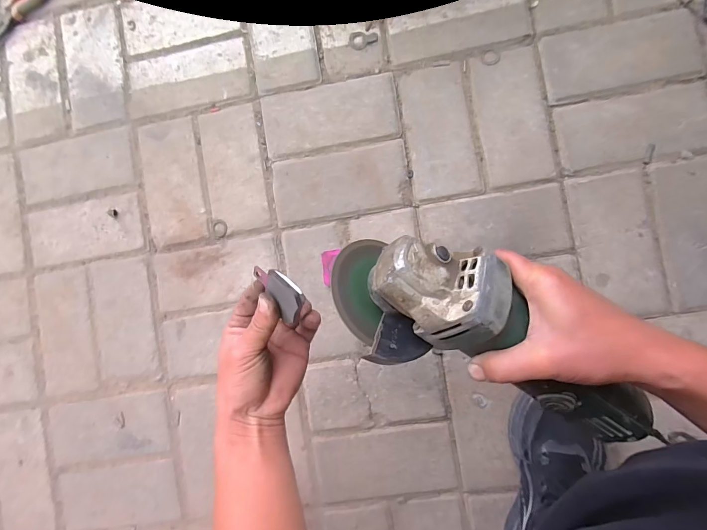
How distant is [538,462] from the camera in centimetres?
42.5

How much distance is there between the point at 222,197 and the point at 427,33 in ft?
1.227

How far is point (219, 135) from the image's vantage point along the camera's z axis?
1.784ft

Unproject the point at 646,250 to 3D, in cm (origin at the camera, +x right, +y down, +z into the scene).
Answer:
(38.0, -1.8, 47.6)

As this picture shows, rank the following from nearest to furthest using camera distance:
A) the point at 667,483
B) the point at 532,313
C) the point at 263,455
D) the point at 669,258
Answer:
1. the point at 667,483
2. the point at 532,313
3. the point at 263,455
4. the point at 669,258

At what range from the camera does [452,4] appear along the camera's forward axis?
512mm

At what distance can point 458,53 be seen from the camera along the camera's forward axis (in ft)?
1.681

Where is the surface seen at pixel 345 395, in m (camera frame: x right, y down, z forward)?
(-0.012, 0.182, 0.513)

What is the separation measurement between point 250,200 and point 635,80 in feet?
1.779

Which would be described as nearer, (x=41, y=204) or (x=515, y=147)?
(x=515, y=147)

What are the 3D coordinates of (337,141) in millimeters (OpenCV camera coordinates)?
(-24, -176, 524)

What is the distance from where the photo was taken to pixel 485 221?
0.504m

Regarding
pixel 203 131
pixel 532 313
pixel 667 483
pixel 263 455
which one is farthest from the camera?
pixel 203 131

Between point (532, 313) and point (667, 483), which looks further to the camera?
point (532, 313)

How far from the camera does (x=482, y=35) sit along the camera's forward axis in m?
0.509

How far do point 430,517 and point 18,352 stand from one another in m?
0.656

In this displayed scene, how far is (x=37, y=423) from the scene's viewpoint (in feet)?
1.821

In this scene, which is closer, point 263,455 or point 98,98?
point 263,455

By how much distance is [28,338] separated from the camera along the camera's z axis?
0.563 metres

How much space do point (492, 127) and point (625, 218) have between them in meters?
0.209

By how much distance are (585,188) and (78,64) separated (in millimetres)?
764

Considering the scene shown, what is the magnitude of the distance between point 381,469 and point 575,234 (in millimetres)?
412

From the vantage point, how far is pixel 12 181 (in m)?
0.574
